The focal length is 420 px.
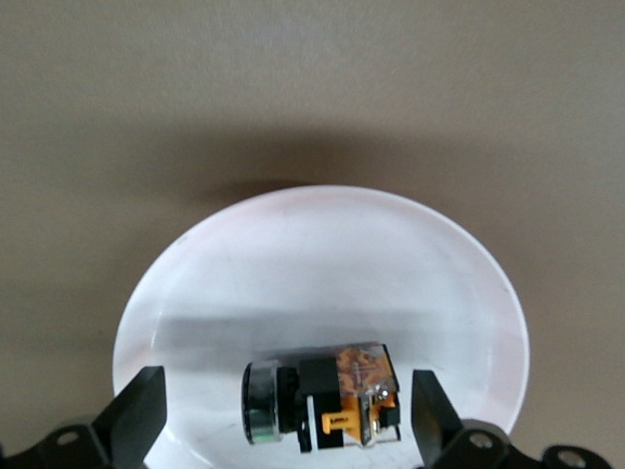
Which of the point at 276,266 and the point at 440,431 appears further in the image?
the point at 276,266

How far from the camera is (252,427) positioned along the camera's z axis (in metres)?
0.177

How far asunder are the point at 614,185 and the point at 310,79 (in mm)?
145

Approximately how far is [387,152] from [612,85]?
10.0 cm

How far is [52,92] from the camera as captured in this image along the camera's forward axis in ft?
0.547

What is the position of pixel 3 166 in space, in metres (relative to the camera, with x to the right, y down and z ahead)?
(-0.128, -0.028, 0.175)

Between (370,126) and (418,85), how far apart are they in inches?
1.00

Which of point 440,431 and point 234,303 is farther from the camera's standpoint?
point 234,303

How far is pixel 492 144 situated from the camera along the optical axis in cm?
17.9

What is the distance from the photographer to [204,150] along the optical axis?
17.5 cm

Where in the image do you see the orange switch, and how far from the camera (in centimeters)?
(323, 405), 17.3 centimeters

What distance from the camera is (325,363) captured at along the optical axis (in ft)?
0.618

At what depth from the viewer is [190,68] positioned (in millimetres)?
166

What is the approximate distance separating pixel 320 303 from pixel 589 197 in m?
0.133

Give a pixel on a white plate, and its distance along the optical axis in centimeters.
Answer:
[328, 247], 18.5 centimeters

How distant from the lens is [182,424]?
0.683ft

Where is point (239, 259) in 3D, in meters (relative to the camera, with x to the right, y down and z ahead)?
(-0.032, 0.011, 0.185)

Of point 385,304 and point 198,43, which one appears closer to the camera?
point 198,43

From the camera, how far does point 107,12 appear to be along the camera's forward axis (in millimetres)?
159
